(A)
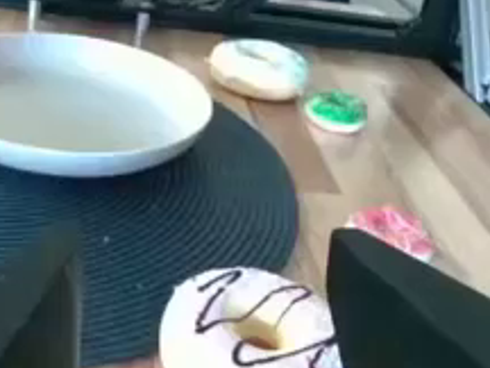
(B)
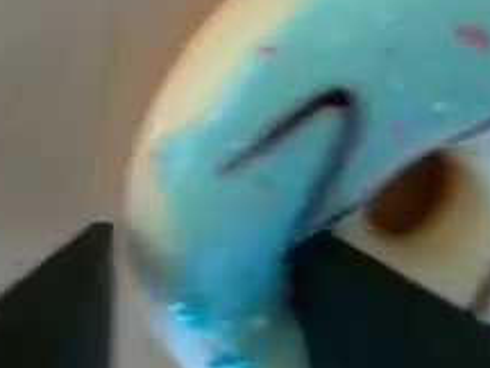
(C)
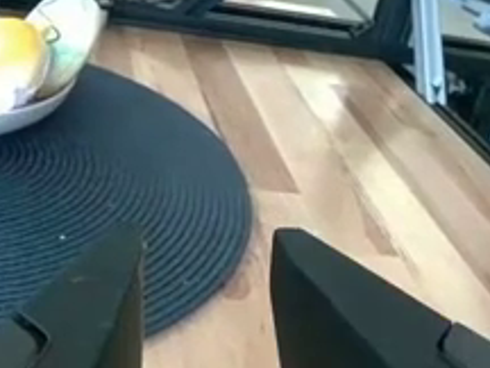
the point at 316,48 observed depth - 0.858 m
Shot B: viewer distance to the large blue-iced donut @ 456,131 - 0.101 m
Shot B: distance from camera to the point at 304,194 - 0.097 m
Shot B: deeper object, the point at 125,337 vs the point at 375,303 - The point at 125,337
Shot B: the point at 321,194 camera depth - 0.097 m
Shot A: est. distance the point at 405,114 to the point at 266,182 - 0.232 m
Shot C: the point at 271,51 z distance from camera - 0.825 m
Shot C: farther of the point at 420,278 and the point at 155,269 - The point at 420,278
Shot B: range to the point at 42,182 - 0.124 m
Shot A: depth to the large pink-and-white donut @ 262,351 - 0.323 m
